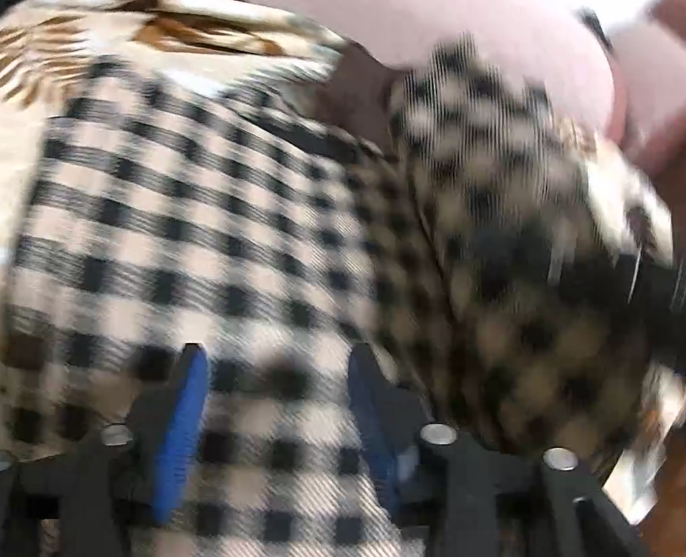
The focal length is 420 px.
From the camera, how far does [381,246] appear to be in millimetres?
229

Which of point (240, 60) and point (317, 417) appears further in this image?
point (240, 60)

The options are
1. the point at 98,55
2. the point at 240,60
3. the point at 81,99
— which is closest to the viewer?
the point at 81,99

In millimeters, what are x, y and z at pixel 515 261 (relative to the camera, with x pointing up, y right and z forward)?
(6, 71, 161)

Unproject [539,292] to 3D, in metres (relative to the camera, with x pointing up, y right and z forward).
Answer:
(-0.006, 0.076, 0.148)

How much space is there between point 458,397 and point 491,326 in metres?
0.05

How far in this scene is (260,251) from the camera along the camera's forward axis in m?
0.18

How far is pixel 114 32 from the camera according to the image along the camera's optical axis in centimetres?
28.0

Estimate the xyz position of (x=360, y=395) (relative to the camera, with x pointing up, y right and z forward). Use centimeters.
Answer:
(-2.8, 0.5, 9.9)

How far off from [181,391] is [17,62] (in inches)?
11.90

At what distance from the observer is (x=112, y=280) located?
13.5 centimetres

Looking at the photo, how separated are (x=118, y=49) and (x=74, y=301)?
10.14 inches

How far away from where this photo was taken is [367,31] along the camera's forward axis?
1.468ft

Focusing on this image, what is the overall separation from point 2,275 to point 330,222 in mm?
170

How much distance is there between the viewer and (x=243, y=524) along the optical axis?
12.6 cm

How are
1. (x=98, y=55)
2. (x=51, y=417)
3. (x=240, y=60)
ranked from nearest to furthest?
(x=51, y=417) → (x=98, y=55) → (x=240, y=60)

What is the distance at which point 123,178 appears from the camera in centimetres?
15.6

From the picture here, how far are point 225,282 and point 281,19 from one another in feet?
1.16

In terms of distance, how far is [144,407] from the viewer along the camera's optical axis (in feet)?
0.28

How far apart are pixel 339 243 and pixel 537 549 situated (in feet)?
0.57

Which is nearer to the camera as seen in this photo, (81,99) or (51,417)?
(51,417)

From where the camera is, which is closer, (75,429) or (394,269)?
(75,429)

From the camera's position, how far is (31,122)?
0.642 feet
